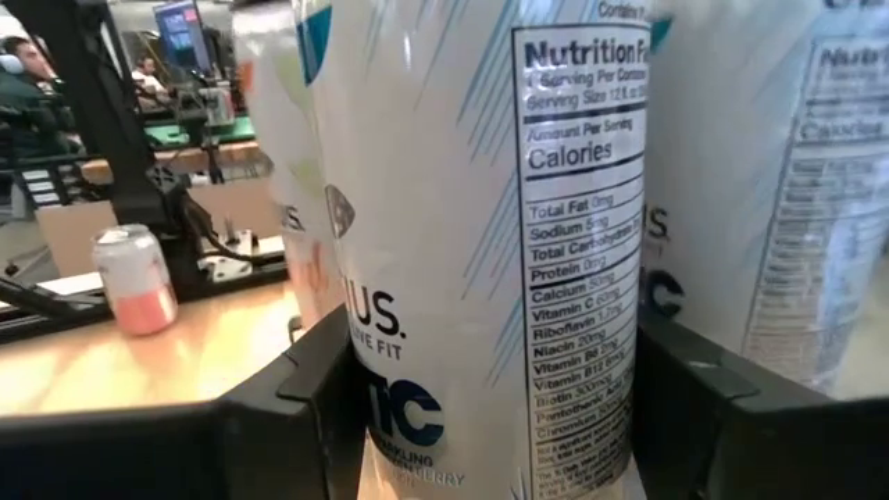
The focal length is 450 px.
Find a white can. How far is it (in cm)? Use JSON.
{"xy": [479, 95], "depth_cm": 6.0}
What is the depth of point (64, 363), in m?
0.508
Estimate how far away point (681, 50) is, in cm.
9.1
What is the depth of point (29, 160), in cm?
169.1
